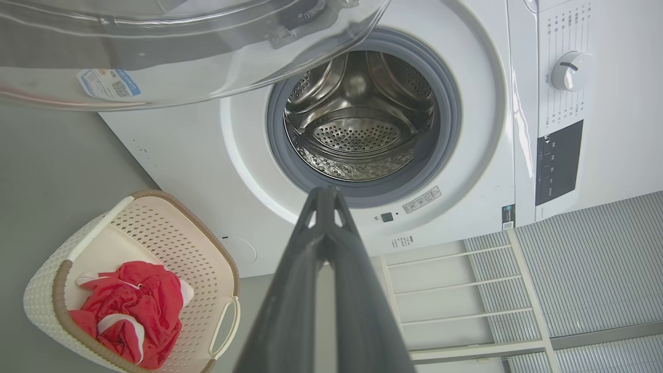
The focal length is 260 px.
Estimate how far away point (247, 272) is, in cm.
70.9
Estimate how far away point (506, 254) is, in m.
1.630
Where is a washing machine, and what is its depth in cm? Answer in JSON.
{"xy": [383, 125], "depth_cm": 84.5}
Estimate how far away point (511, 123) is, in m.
0.417
